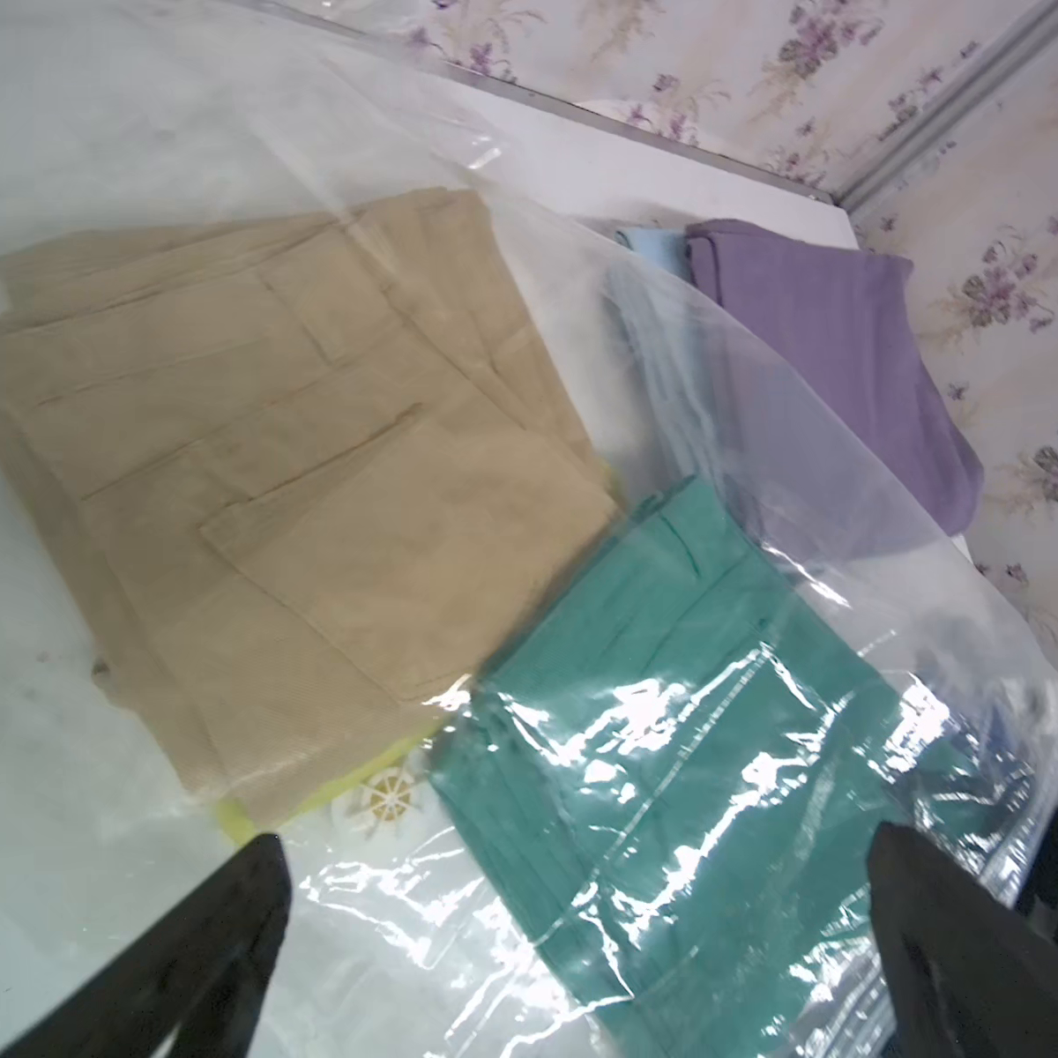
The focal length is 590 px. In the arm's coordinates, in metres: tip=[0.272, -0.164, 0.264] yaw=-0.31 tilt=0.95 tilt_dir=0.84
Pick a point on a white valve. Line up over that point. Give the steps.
White valve: at (390, 798)
Spot straight below the gripper: (344, 796)
Gap right in the image ≈ 0.022 m
Gap up in the image ≈ -0.001 m
Image right, in the arm's axes = (cos(yaw), sin(yaw)) = (cos(-0.31), sin(-0.31)) = (0.952, -0.305)
Image up, in the arm's axes = (-sin(yaw), cos(yaw)) = (0.305, 0.952)
Move = gap right · image right + gap up · image up = 0.022 · (0.952, -0.305) + (-0.001) · (0.305, 0.952) = (0.021, -0.008) m
New position = tip + move = (0.272, -0.164) + (0.021, -0.008) = (0.293, -0.172) m
Distance to move = √(0.021² + (-0.008)²) = 0.022 m
Lined up before the move (within 0.02 m)? 0.022 ≥ 0.02, so no
